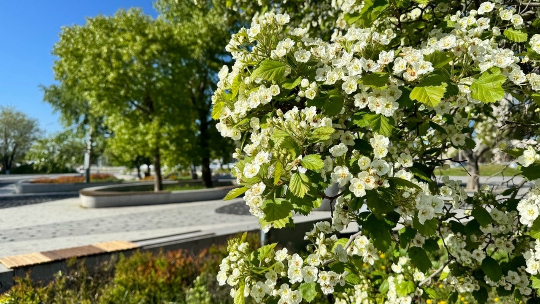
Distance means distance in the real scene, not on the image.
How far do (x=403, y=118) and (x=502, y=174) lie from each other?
153cm

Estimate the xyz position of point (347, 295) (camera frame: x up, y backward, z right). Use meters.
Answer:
(-1.40, -3.43, 0.76)

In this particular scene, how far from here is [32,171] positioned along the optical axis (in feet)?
156

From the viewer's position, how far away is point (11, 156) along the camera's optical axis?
47594mm

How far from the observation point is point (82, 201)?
1395 centimetres

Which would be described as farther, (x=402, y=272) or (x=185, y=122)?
(x=185, y=122)

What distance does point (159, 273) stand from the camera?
414 centimetres

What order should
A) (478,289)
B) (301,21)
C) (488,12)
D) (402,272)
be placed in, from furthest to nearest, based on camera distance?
(301,21) > (402,272) > (478,289) > (488,12)

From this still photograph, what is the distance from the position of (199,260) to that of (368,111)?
382 centimetres

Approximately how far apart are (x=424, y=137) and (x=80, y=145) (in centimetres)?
2765

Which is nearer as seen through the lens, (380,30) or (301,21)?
(380,30)

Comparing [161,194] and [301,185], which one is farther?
[161,194]

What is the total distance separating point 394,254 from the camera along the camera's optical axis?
2.22 metres

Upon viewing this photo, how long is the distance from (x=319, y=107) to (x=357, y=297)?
7.55 feet

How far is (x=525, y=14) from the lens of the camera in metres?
2.55

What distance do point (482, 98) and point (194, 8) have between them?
1372cm

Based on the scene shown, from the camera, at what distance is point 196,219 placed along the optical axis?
10.8 meters

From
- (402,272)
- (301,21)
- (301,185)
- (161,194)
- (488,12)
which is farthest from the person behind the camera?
(161,194)

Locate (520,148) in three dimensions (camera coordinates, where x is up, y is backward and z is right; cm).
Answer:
(2, -188, 134)

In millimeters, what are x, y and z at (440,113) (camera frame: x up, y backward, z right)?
(192, -1771, 859)

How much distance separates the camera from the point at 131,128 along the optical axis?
14914 millimetres

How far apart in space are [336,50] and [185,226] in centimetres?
876

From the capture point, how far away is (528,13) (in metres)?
2.55
